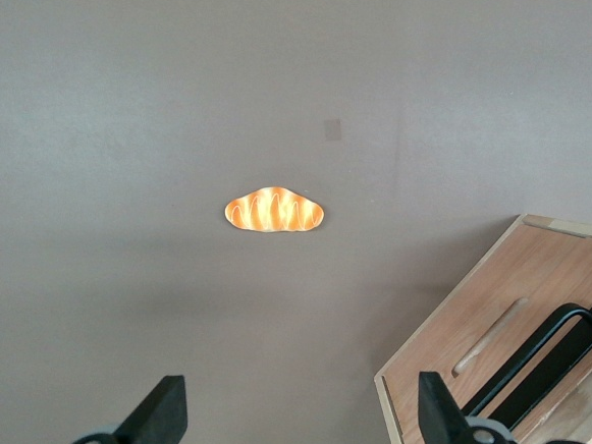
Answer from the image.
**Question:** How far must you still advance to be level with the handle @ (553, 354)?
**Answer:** 16.5 centimetres.

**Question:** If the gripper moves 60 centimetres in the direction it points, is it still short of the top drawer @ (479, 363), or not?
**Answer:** No.

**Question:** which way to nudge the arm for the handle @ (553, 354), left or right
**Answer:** Right.

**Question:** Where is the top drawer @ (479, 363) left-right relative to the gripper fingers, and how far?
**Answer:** Right 17.4 centimetres.

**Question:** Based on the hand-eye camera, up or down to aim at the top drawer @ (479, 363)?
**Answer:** Down.

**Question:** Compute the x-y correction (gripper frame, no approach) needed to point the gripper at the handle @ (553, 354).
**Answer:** Right 20.8 centimetres; down 8.1 centimetres.

